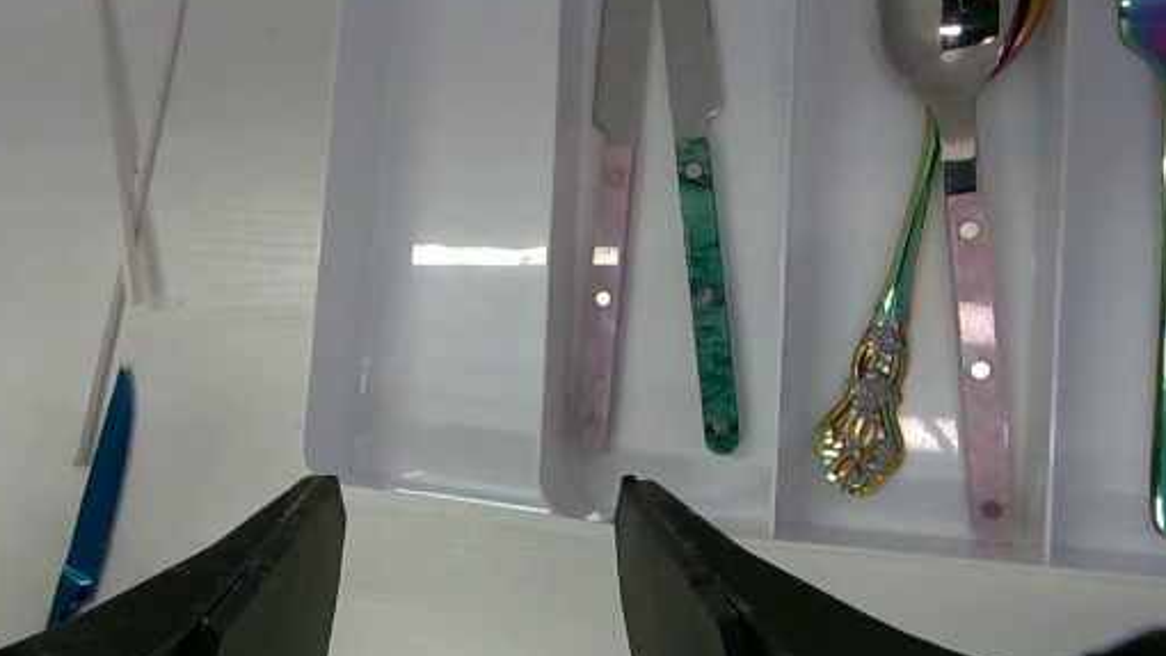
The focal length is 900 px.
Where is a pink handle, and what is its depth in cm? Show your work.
Position in the image: (972, 266)
Opposite edges: (970, 192), (992, 543)
Span in pixels = sqrt((992 - 970)^2 + (543 - 192)^2) = 352 px
Physical span: about 11.7 cm
Distance from the camera = focal length * physical span / span in pixels = 900 * 11.7 / 352 = 29.9 cm
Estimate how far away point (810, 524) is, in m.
0.321
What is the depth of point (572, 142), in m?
0.355
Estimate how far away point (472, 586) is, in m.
0.369
